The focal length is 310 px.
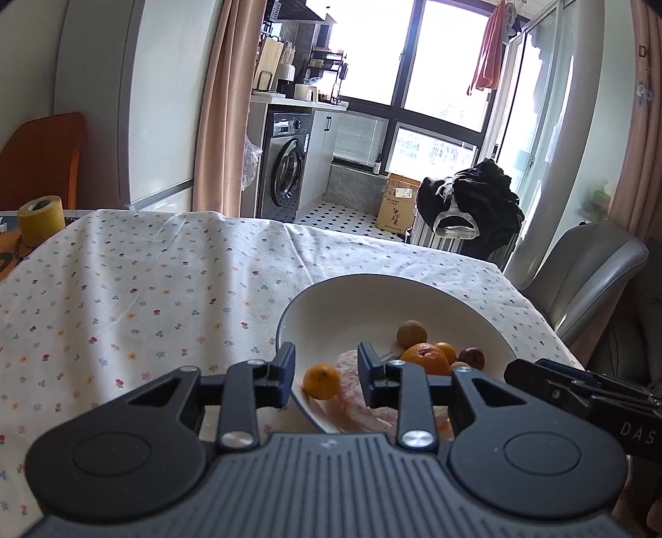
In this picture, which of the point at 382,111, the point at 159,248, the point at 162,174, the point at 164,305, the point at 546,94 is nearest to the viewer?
the point at 164,305

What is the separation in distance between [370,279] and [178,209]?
37.88 inches

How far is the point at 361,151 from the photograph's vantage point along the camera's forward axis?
8.677 feet

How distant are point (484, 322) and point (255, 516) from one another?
0.284 metres

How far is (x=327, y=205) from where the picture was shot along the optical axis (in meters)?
2.717

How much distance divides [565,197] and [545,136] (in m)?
0.394

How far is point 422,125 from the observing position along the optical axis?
7.652 ft

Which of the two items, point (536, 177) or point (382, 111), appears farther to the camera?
point (382, 111)

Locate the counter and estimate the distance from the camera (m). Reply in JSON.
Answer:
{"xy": [145, 290], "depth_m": 0.271}

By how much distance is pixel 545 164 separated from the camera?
1060 millimetres

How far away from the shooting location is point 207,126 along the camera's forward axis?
0.978 m

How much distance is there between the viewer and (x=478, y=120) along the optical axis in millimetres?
2131

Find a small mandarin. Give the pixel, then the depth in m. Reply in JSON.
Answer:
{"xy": [322, 381], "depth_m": 0.163}

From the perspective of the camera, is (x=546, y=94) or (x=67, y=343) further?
(x=546, y=94)

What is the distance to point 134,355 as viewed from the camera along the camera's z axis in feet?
0.670

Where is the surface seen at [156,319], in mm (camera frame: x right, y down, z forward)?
(-152, 39, 243)

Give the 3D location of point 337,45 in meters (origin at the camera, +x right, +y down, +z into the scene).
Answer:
(0.094, -2.087, 2.217)

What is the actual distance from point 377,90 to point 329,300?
2.694m

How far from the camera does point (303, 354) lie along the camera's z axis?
22.3 centimetres
